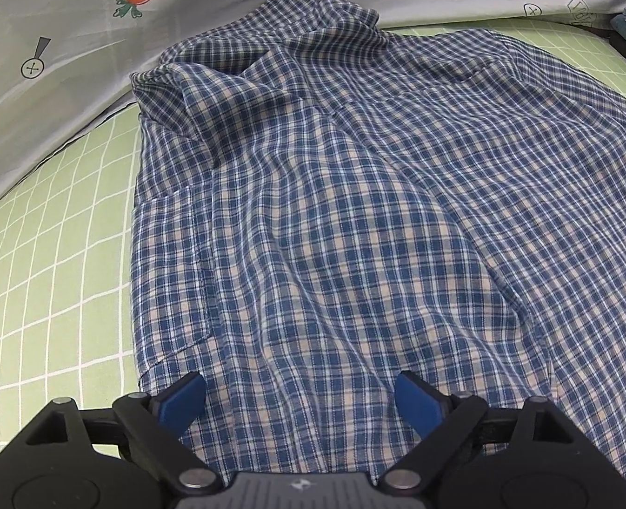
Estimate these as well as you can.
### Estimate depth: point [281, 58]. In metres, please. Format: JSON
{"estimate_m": 0.234}

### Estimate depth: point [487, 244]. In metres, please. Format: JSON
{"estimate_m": 0.174}

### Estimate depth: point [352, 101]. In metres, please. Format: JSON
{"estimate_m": 0.240}

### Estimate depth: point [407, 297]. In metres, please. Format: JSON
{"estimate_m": 0.154}

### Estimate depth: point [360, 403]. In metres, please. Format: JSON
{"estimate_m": 0.138}

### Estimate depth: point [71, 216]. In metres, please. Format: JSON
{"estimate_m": 0.251}

